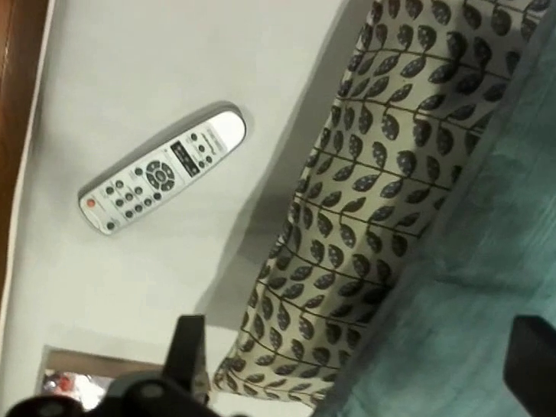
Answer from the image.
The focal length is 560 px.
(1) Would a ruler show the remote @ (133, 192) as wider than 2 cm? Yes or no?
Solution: yes
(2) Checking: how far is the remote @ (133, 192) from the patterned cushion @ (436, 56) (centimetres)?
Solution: roughly 28.3 cm
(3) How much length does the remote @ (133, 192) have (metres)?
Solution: Somewhere around 0.171 m.
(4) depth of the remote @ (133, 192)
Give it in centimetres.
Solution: It's roughly 52.6 cm from the lens.
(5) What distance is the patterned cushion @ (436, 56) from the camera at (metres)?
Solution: Estimated at 0.405 m.
